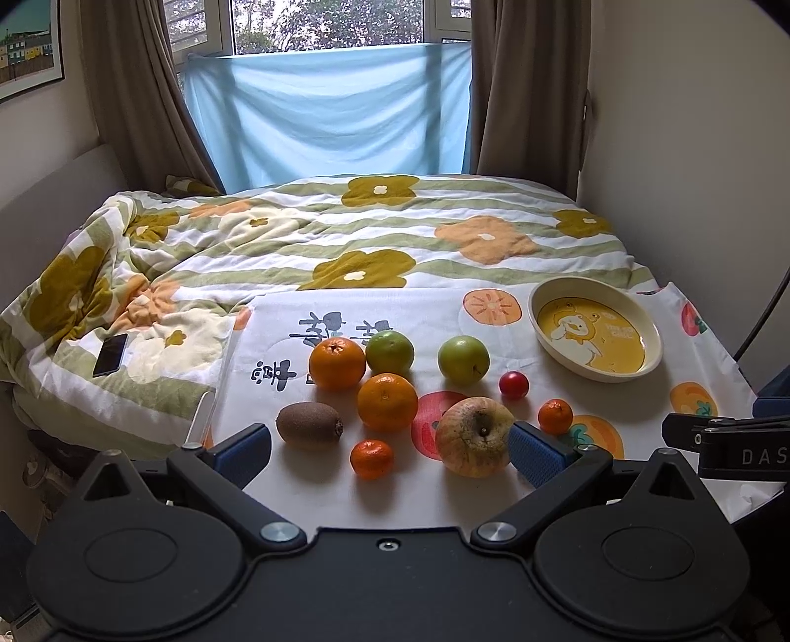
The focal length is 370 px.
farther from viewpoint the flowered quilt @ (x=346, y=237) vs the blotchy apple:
the flowered quilt
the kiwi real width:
4.5 centimetres
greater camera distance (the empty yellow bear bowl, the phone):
the phone
